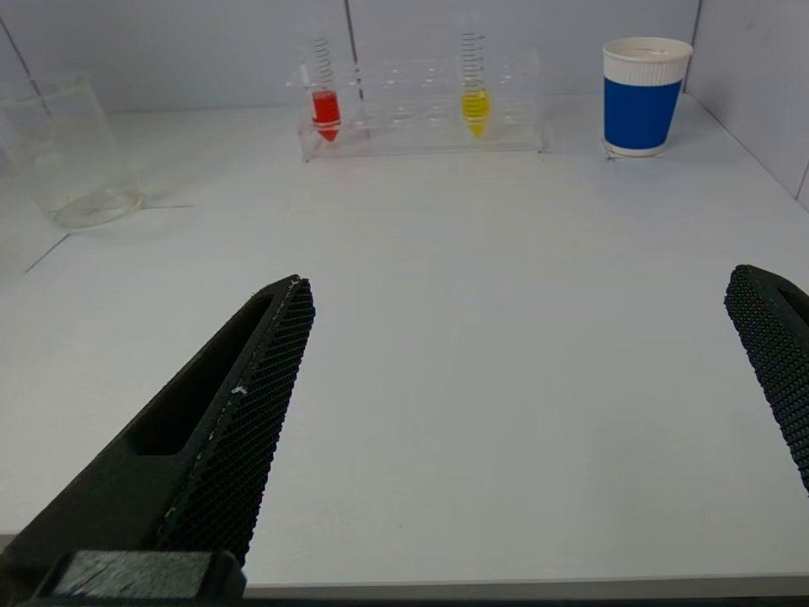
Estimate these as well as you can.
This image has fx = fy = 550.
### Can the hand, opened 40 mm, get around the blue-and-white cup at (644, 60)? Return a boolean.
false

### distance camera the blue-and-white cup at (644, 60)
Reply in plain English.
I'd estimate 456 mm.

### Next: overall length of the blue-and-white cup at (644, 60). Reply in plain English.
Roughly 111 mm at its longest.

